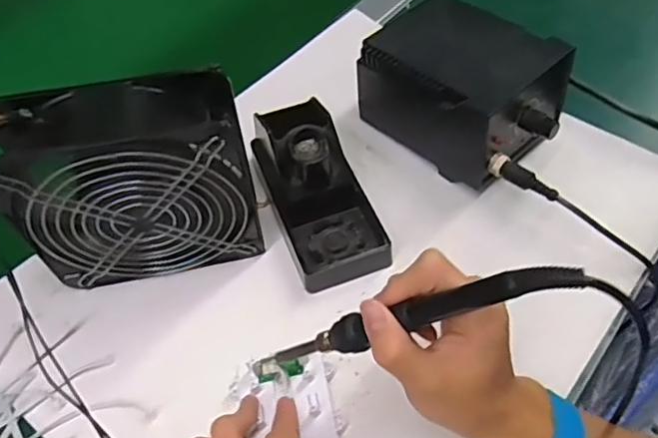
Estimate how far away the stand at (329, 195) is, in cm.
45.7
